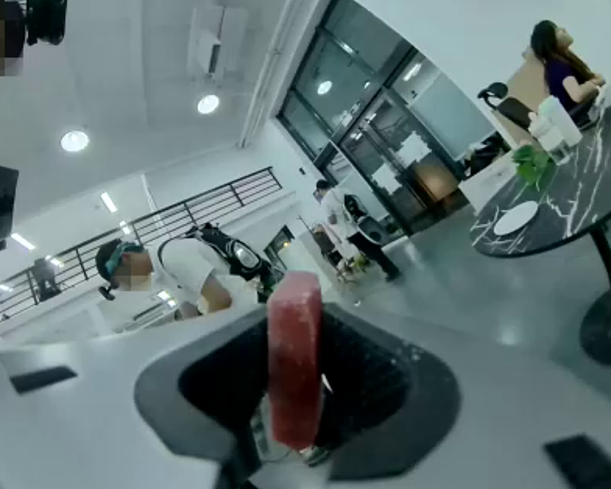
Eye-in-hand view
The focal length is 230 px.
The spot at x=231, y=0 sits 2.88 meters from the camera.
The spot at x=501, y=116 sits 2.25 meters from the camera.
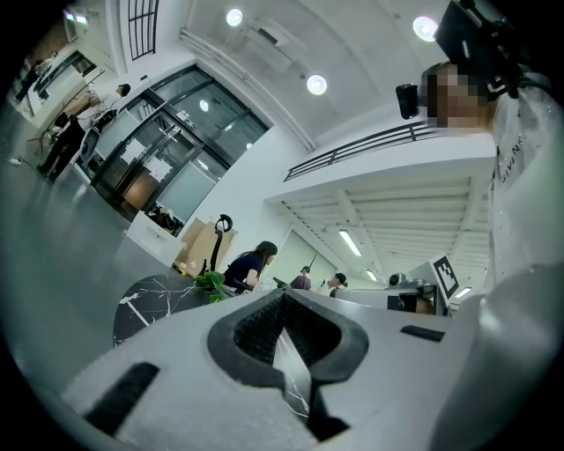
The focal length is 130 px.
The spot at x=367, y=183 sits 1.52 meters from the camera.
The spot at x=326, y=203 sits 2.75 meters from the camera.
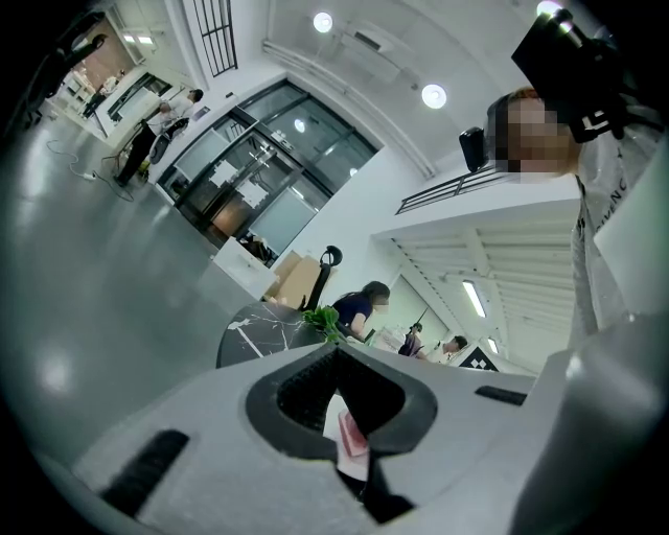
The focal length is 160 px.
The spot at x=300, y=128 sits 3.18 meters from the camera.
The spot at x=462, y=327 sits 4.39 meters from the camera.
